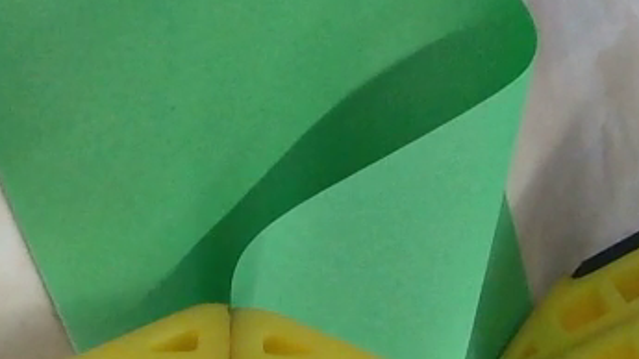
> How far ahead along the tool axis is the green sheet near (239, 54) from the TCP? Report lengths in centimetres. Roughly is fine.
3 centimetres
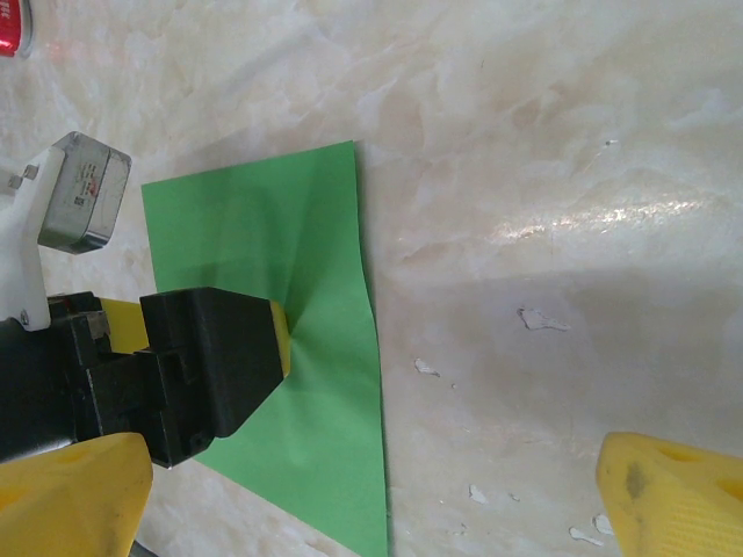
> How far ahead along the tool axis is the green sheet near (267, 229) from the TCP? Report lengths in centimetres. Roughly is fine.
15 centimetres
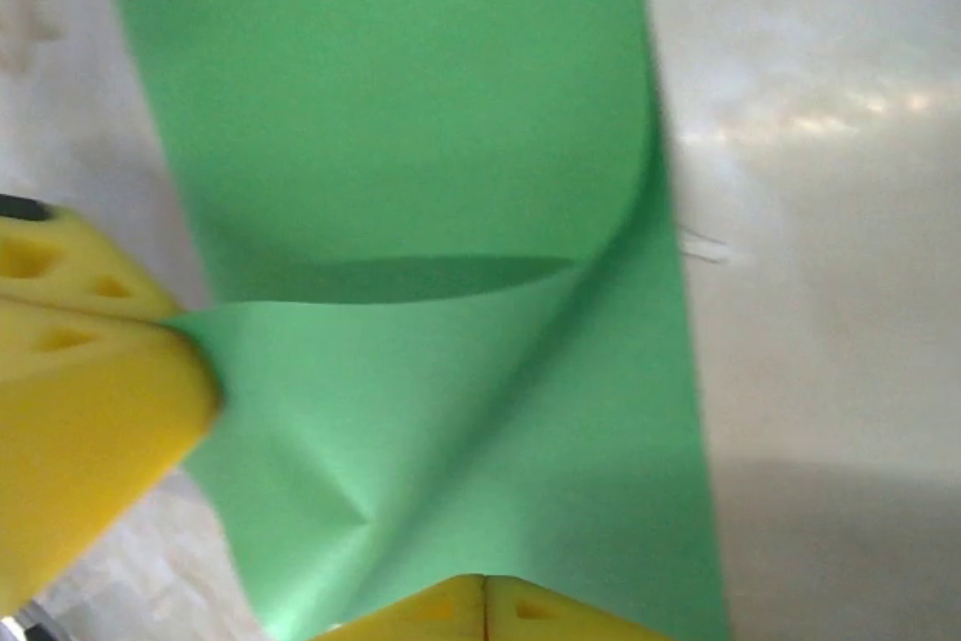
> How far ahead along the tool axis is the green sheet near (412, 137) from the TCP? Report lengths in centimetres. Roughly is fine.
2 centimetres
